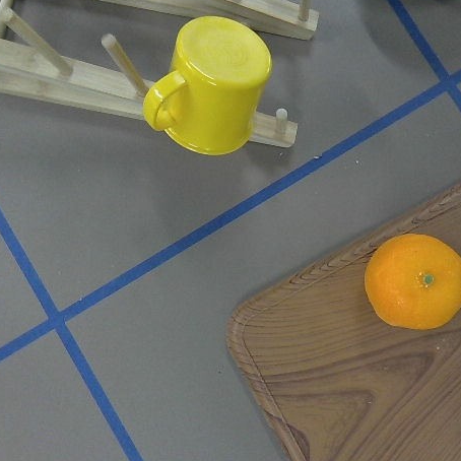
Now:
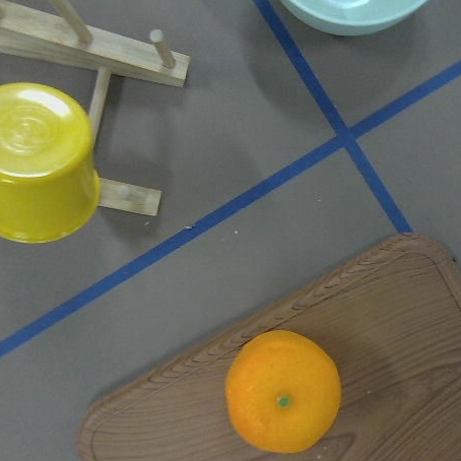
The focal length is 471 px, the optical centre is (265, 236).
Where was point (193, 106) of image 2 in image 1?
[319, 56]
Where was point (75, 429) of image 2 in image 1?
[223, 329]
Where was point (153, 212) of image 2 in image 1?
[291, 141]
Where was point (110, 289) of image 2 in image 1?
[251, 209]
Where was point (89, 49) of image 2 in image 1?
[241, 2]
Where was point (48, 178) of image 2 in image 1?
[249, 86]
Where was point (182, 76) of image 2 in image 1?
[313, 28]
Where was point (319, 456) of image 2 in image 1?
[438, 347]
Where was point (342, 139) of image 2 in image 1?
[445, 84]
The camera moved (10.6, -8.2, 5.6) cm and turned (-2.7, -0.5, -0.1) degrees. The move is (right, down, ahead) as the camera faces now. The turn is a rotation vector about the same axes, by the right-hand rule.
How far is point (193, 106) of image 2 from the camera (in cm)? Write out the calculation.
In image 1: (319, 56)
Lens distortion: small
With the camera's turn undone = (319, 56) rotated by (2.7, 0.5, 0.1) degrees = (325, 30)
Parallax in x = 325 - 193 = 132 px
Pixels from centre = 325 - 265 = 60 px
Depth = (focal length * move right - pixels from centre * move ahead) / parallax = (471 * 10.6 - 60 * 5.6) / 132 = (4992.6 - 336) / 132 = 4656.6 / 132 = 35.3 cm
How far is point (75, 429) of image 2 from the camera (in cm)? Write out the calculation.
In image 1: (223, 329)
Lens distortion: small
With the camera's turn undone = (223, 329) rotated by (2.7, 0.5, 0.1) degrees = (227, 306)
Parallax in x = 227 - 75 = 152 px
Pixels from centre = 227 - 265 = -38 px
Depth = (focal length * move right - pixels from centre * move ahead) / parallax = (471 * 10.6 - (-38) * 5.6) / 152 = (4992.6 - (-212.8)) / 152 = 5205.4 / 152 = 34.2 cm
